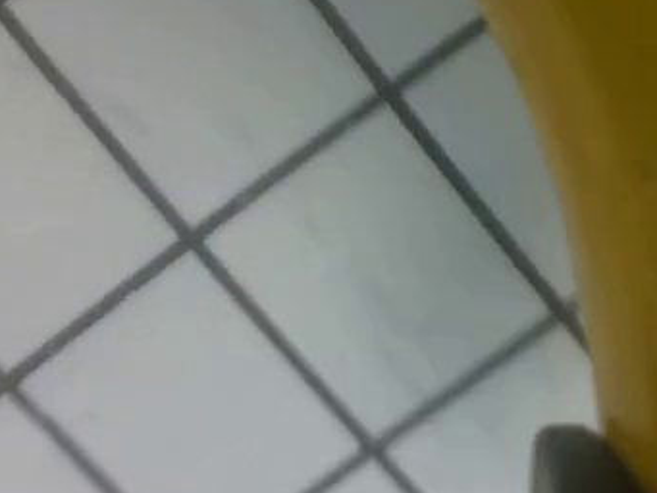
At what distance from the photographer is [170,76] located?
0.608ft

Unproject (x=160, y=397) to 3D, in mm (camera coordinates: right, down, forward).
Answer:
(-28, 25, 195)

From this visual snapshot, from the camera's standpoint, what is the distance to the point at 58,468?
19.8 cm

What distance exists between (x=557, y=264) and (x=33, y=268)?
0.280ft

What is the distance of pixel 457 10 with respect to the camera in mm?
183

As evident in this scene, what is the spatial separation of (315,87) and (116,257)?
0.04 m

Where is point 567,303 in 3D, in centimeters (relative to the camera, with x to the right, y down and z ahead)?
(3.9, 0.9, 19.2)

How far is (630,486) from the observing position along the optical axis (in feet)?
0.33

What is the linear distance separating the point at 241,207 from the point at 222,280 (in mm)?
13

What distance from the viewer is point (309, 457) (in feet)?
0.65

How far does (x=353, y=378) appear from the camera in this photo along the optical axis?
19.4 centimetres

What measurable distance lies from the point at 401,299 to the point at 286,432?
0.03 metres

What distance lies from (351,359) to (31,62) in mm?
69

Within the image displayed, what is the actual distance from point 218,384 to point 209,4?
0.06 metres

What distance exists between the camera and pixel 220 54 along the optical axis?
0.606 ft

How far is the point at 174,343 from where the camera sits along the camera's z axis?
19.4 cm

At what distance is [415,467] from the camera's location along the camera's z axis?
0.20 m

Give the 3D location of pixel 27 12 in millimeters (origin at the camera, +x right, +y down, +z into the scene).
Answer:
(-46, -36, 184)
